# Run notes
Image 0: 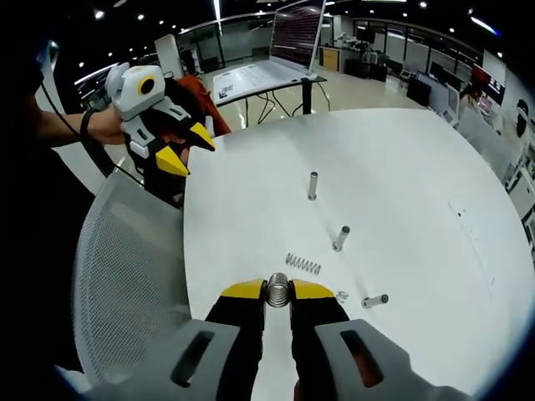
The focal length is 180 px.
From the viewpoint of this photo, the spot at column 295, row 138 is 43 centimeters away.
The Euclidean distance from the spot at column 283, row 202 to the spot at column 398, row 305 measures 27 centimeters.
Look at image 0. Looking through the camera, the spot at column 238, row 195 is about 34 centimeters away.
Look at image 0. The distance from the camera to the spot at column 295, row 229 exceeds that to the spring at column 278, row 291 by 18 centimeters.
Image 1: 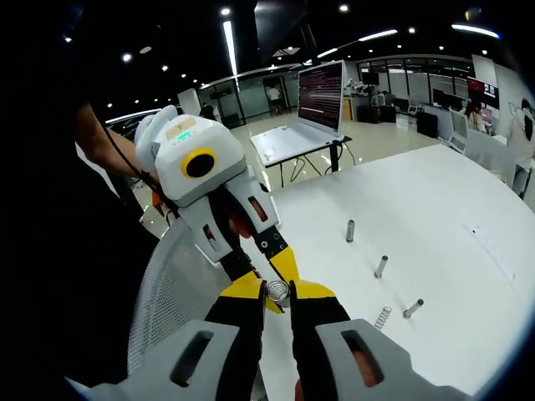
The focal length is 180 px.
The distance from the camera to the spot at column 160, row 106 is 466 centimeters.
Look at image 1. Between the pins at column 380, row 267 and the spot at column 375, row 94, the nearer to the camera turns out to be the pins at column 380, row 267.
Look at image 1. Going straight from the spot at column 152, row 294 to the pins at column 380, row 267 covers 37 centimeters.
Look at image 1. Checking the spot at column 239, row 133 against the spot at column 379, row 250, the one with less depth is the spot at column 379, row 250.
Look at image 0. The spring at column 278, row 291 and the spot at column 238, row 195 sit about 26 centimeters from each other.
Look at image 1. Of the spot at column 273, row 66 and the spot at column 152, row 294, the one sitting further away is the spot at column 273, row 66.
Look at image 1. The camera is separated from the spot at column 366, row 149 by 265 centimeters.
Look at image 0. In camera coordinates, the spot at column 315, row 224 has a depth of 28 centimeters.
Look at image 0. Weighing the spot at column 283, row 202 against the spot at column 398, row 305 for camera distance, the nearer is the spot at column 398, row 305.
